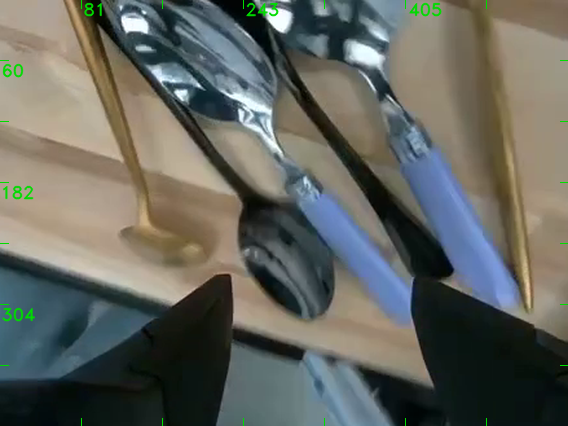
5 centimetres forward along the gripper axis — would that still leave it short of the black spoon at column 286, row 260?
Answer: yes
